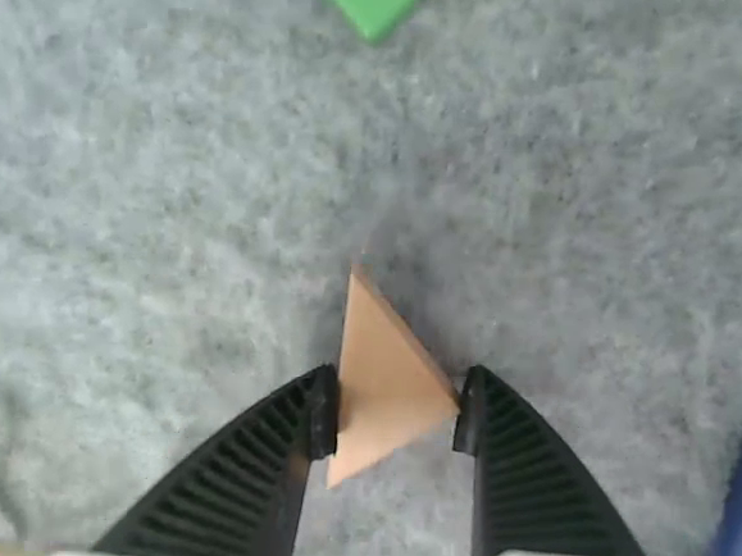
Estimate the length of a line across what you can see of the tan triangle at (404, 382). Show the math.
Actual size ≈ 2.3 cm
Edge pixels: (339, 375), (454, 388)
Apparent size = √((454 − 339)² + (388 − 375)²) = 116 px
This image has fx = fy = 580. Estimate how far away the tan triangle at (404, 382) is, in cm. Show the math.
Distance = focal length × actual size / apparent size = 580 × 2.3 / 116 = 11.5 cm
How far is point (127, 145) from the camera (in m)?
0.111
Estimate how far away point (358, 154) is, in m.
0.110
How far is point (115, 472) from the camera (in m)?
0.135
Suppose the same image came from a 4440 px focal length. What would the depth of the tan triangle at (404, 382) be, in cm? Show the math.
Distance = focal length × actual size / apparent size = 4440 × 2.3 / 116 = 88.0 cm
